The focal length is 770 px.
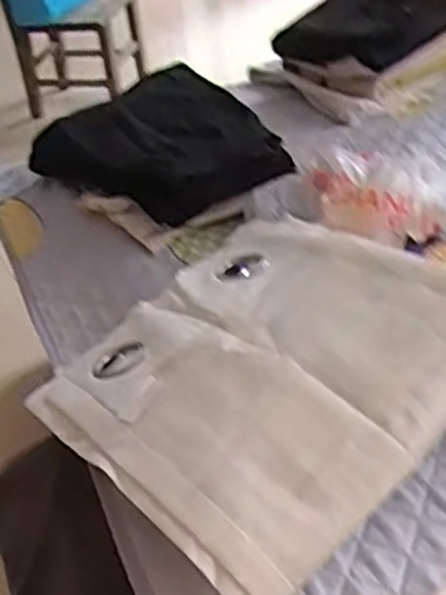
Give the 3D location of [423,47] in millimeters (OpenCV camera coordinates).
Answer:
(298, -372, 1184)

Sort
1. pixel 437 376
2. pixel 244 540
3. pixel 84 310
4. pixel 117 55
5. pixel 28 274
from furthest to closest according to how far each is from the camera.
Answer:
pixel 117 55 → pixel 28 274 → pixel 84 310 → pixel 437 376 → pixel 244 540

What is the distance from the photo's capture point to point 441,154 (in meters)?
1.088

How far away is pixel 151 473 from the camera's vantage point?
584 millimetres

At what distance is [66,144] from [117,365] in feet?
1.727

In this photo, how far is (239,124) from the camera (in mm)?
1005

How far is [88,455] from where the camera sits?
0.638 meters

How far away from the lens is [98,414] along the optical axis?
2.152 feet

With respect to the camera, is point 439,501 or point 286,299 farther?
point 286,299

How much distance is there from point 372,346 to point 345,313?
4.9 cm

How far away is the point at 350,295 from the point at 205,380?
142 millimetres

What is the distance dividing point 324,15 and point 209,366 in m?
0.826

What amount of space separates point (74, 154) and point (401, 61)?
49.6cm

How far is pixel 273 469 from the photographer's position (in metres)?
0.559

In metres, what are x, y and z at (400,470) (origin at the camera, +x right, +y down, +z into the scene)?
(0.128, 0.126, 0.558)

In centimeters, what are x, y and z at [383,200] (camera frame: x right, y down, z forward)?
(17.2, -10.3, 84.2)

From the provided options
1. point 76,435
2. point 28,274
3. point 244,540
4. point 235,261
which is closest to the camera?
point 244,540

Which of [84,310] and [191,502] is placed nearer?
[191,502]

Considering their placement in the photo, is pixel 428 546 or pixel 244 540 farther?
pixel 428 546

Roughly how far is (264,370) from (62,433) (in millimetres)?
193

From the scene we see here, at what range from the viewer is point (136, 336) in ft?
2.435

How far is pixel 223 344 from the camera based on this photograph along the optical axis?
0.672 metres

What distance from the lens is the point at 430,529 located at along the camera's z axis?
23.82 inches
